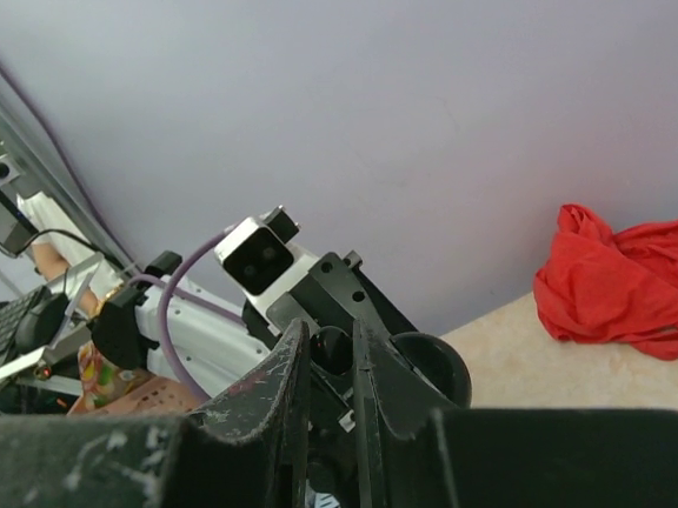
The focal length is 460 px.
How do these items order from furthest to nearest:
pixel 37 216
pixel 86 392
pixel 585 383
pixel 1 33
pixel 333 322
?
pixel 86 392 > pixel 37 216 > pixel 1 33 > pixel 585 383 > pixel 333 322

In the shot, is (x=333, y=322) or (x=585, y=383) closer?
(x=333, y=322)

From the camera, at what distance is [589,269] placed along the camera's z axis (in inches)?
23.08

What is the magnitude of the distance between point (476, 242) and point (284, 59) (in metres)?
0.406

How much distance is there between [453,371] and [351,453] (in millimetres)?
341

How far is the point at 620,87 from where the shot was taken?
2.147 ft

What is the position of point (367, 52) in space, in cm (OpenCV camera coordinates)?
(4.1, -28.1, 64.9)

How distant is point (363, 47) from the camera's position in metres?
0.646

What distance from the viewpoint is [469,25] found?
0.630m

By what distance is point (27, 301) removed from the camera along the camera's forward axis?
2.419 feet

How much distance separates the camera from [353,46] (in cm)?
64.6

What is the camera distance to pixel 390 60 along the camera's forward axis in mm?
652

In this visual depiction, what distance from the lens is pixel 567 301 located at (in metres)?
0.601

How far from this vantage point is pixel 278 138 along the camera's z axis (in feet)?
2.295

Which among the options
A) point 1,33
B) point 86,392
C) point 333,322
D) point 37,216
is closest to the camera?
point 333,322

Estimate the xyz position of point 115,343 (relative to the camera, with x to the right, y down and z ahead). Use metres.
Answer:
(-0.242, 0.098, 0.500)

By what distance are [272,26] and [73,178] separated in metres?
0.393

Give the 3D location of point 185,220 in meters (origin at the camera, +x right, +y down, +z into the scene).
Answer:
(-0.249, -0.054, 0.756)

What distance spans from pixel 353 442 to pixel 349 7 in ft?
1.814

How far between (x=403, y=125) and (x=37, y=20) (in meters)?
0.531

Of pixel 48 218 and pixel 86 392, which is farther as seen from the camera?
pixel 86 392

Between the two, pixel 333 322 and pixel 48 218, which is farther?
pixel 48 218

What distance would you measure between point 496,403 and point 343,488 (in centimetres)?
22.7
